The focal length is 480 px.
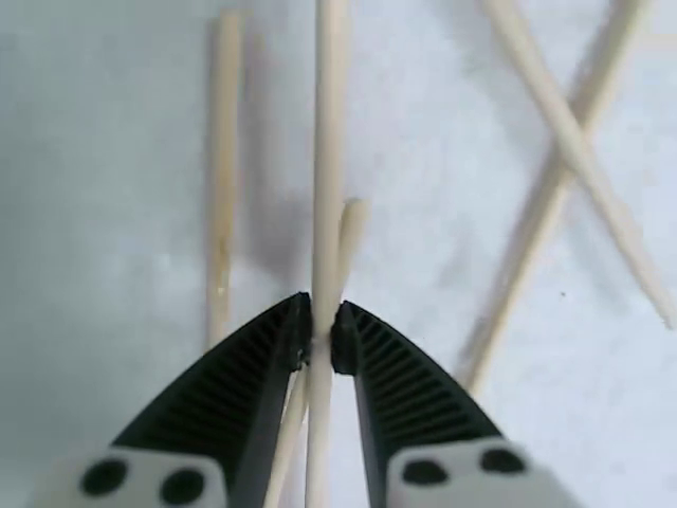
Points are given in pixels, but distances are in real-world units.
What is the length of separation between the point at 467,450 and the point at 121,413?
0.385ft

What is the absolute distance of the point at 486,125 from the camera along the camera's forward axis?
12.3cm

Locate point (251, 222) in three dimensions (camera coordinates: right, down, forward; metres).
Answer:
(-0.022, -0.007, 0.132)

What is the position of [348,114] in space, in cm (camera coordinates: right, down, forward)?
(0.4, -3.4, 12.2)

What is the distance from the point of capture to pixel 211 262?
5.33 inches

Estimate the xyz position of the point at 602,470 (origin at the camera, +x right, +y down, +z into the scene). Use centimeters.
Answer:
(9.0, 7.4, 16.0)

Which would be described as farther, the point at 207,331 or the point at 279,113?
the point at 207,331

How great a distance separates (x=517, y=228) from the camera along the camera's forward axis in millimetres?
132

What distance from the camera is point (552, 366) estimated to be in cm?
14.7

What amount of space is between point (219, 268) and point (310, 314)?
29 mm

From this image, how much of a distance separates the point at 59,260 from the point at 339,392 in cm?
9.0

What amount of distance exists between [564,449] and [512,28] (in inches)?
5.11

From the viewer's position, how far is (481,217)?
131 mm

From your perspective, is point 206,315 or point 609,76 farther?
point 206,315

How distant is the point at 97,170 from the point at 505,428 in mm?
144

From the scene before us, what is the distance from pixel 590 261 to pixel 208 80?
0.373ft

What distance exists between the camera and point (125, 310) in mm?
141

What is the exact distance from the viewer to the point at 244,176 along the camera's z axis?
5.01 inches

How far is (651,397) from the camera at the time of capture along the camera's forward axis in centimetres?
15.1

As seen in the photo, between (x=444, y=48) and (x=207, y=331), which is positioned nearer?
(x=444, y=48)

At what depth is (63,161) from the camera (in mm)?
126
